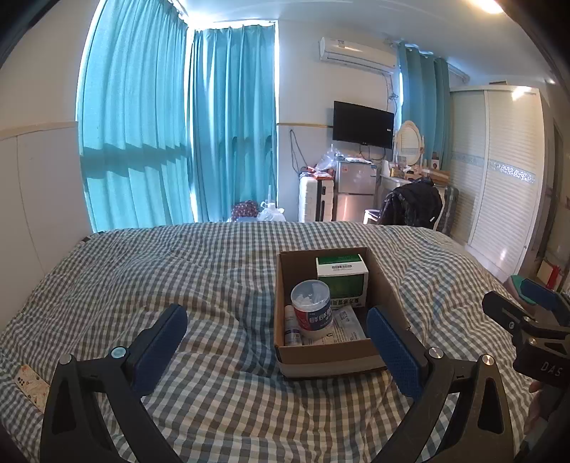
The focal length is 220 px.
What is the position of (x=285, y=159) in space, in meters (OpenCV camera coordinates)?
(0.092, -0.891, 2.175)

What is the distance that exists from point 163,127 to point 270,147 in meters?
1.175

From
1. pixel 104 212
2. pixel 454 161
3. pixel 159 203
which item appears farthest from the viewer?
pixel 454 161

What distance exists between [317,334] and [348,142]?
2.233 metres

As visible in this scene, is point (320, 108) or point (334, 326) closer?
point (334, 326)

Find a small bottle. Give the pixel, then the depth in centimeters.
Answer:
[293,326], 36.3 centimeters

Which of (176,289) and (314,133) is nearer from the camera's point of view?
(176,289)

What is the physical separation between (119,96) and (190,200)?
1482mm

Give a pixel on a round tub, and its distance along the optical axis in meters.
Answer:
(312, 310), 0.308 meters

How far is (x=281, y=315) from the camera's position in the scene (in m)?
0.350

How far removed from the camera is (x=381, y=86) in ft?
5.853

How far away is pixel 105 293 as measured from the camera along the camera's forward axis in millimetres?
404

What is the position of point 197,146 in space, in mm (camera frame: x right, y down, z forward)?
(-844, -1041, 2067)

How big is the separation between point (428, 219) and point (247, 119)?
1.971 meters

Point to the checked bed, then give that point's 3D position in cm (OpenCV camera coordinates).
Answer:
(178, 278), at (-21.4, 7.4, 44.1)

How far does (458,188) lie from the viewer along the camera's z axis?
201.5cm

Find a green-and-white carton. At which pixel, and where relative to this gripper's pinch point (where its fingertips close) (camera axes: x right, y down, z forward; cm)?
[342, 276], offset (11.2, 2.0, 23.0)

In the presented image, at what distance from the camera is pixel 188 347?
0.292 meters

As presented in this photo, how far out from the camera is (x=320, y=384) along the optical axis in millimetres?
288

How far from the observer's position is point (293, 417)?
0.228m

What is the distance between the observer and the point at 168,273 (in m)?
0.445
